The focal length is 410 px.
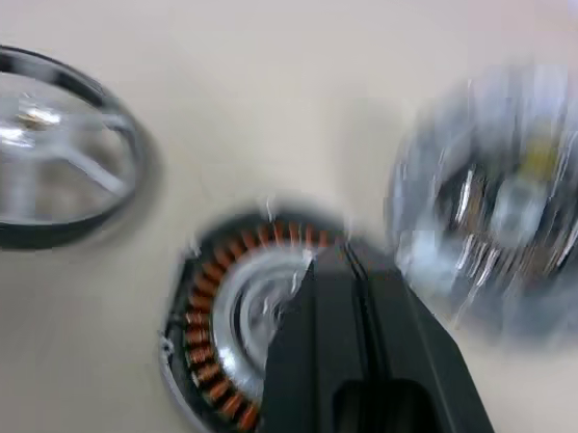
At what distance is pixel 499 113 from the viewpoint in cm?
13.6

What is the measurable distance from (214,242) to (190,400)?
2.03 inches

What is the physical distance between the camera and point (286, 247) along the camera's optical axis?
0.503 ft

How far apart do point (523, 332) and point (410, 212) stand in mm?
56

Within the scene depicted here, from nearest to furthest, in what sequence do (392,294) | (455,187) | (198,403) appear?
(392,294) → (198,403) → (455,187)

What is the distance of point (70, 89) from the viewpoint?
0.536ft

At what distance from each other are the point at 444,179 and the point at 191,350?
105 mm

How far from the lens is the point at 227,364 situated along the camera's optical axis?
0.12 meters

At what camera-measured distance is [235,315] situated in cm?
13.3

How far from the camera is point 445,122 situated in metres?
0.14

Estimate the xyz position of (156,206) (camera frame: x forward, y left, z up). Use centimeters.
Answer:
(17.1, 5.5, 0.4)

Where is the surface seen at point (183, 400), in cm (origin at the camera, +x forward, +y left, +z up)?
(11.6, 3.0, -5.2)

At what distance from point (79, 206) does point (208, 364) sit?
0.265 feet

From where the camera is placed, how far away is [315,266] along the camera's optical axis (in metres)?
0.08

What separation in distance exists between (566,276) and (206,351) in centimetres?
11.7

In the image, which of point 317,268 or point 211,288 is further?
point 211,288

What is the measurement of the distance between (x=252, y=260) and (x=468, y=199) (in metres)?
0.08

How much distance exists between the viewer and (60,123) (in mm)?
150

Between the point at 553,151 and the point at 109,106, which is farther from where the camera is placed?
the point at 109,106

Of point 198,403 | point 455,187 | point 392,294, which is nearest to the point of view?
point 392,294

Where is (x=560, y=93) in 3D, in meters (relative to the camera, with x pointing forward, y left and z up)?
(0.125, -0.085, 0.038)

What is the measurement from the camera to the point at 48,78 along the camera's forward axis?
0.515 ft

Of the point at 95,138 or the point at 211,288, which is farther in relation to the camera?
the point at 95,138
